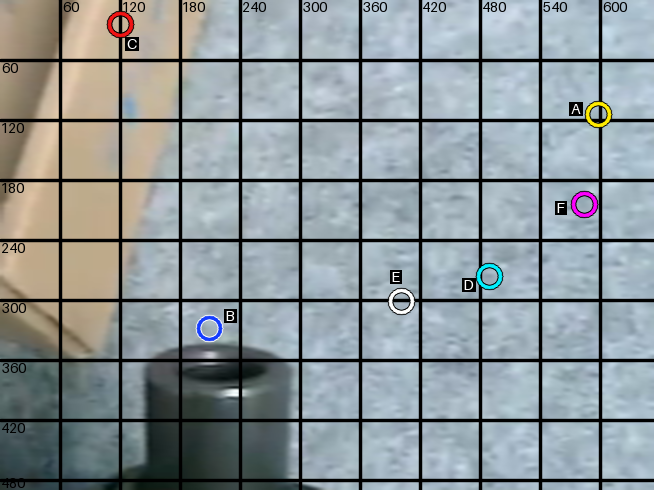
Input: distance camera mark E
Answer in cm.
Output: Approximately 18.9cm
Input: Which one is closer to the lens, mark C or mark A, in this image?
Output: Mark C
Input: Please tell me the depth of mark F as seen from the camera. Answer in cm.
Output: Approximately 19.5cm
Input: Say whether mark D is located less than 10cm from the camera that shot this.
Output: No
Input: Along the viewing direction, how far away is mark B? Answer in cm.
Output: Approximately 18.9cm
